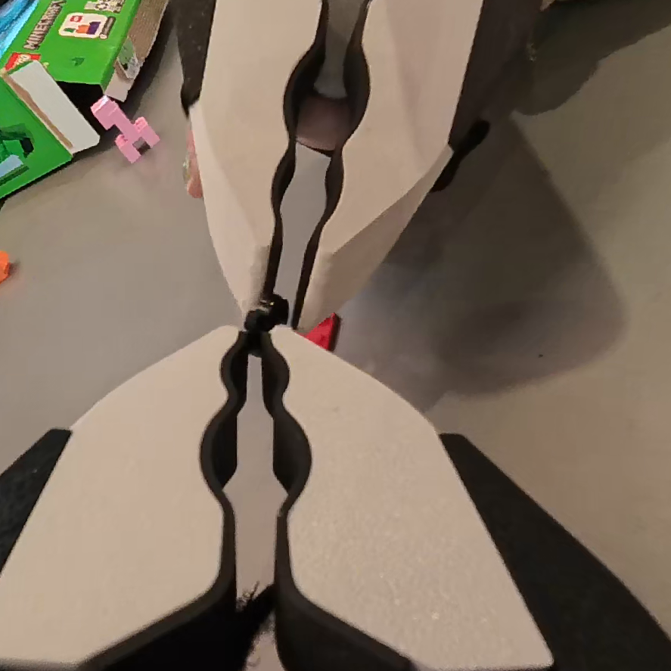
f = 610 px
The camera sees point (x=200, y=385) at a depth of 0.104 m.
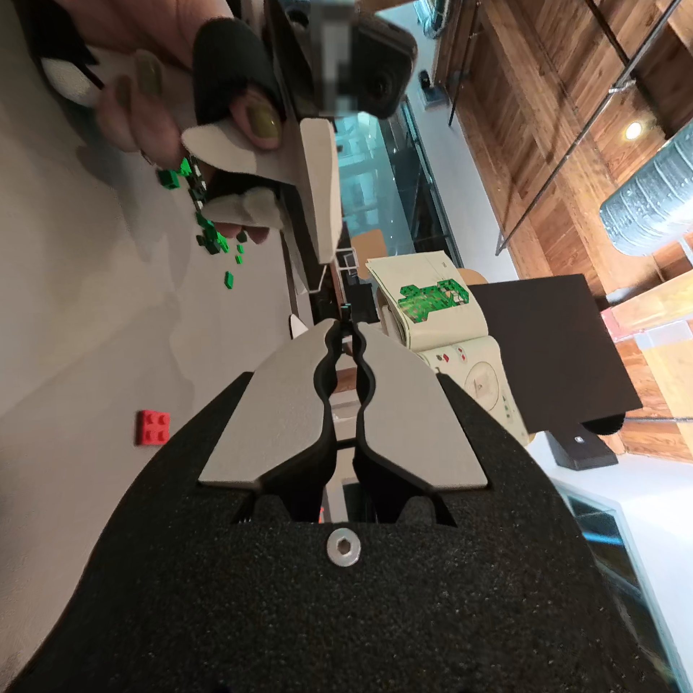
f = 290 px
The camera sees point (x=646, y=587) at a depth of 2.065 m.
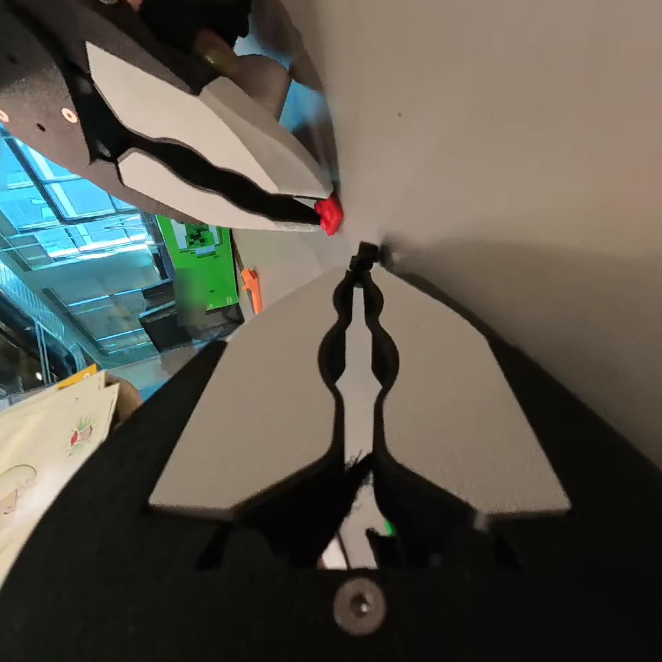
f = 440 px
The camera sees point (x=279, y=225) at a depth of 0.182 m.
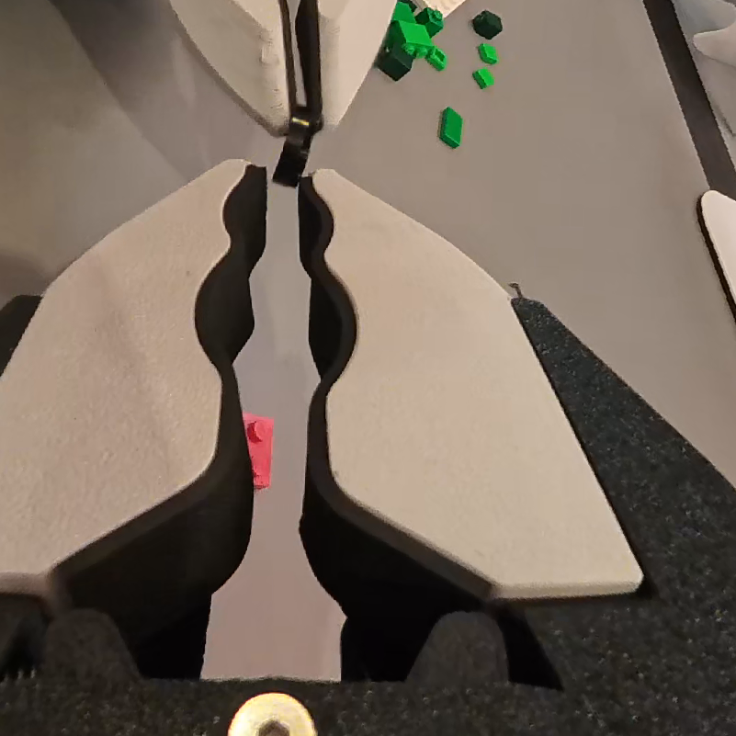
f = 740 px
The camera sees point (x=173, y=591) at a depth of 0.074 m.
